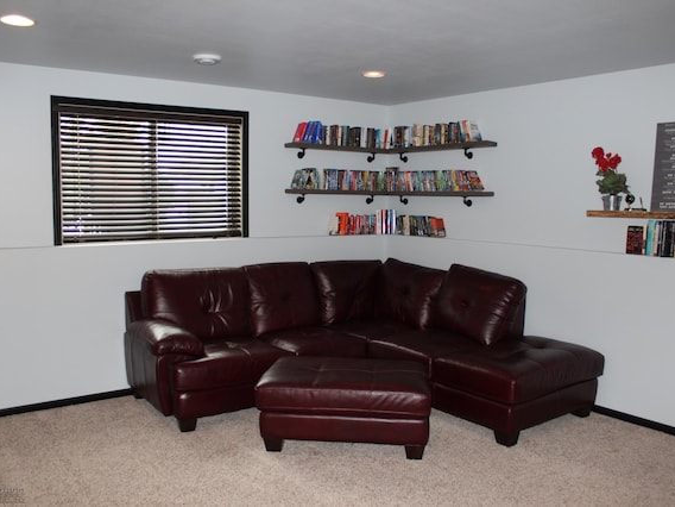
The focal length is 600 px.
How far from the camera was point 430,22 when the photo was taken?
294cm

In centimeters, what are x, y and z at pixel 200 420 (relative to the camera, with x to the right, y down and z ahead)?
(-90, 109, 390)

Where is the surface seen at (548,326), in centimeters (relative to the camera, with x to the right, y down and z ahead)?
(159, 55, 451)

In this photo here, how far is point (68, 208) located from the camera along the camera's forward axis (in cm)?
432

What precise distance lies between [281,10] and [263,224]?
8.41ft

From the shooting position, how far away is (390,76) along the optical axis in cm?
432

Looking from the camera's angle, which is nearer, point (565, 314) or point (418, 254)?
point (565, 314)

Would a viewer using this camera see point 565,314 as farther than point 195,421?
Yes

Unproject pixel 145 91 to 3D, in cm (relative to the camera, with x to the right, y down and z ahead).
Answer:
(-144, -122, 449)

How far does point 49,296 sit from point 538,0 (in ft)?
11.6

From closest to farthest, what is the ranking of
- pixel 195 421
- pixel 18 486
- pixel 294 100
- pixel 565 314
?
pixel 18 486 → pixel 195 421 → pixel 565 314 → pixel 294 100

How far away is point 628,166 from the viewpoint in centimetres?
404

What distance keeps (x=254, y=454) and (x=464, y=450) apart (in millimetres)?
1214

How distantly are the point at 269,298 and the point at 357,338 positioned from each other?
2.48 feet

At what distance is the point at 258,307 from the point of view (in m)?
4.56

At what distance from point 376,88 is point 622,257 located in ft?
7.37

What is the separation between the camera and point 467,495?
296 centimetres

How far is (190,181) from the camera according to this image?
4845 millimetres

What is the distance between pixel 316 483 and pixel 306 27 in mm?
2336

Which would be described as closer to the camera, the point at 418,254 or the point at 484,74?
the point at 484,74

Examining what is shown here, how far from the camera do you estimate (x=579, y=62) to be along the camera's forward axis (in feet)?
12.4

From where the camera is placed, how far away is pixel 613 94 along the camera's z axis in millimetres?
4090

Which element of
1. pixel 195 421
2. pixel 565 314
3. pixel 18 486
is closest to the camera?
pixel 18 486
